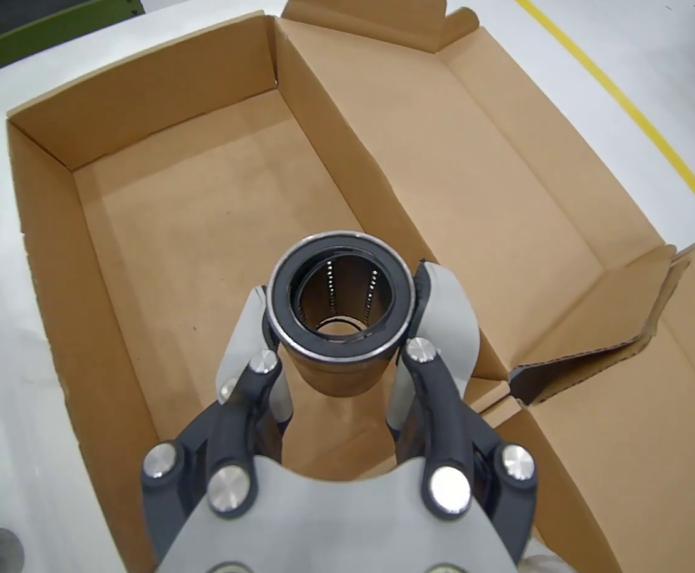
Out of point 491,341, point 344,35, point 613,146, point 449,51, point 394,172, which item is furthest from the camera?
point 613,146

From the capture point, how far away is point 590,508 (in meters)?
0.136

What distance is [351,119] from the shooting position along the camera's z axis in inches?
7.78

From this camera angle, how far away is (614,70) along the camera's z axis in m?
1.307

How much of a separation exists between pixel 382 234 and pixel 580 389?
0.159m

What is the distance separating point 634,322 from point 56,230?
0.363m

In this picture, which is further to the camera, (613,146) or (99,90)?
(613,146)

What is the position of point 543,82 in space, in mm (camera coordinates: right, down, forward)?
(845, -887, 1200)

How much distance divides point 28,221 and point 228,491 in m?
0.231

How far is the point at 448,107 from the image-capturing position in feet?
0.891

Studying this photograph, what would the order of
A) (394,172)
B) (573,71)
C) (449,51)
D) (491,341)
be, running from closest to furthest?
(491,341), (394,172), (449,51), (573,71)

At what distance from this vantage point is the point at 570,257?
0.239 meters

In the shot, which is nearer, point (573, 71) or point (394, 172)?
point (394, 172)

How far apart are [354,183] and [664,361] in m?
0.287

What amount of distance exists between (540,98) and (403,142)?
21.7cm

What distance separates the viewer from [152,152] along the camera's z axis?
25.8cm

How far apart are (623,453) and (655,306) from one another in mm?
89

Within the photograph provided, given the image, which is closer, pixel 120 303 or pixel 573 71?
pixel 120 303

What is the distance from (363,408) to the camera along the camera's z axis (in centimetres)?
20.8

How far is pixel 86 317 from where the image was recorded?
0.188 m

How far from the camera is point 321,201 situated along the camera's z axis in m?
0.251

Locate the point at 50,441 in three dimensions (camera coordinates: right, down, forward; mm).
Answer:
(-212, 110, 195)

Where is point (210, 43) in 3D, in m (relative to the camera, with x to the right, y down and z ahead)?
(-0.109, -0.191, 0.223)
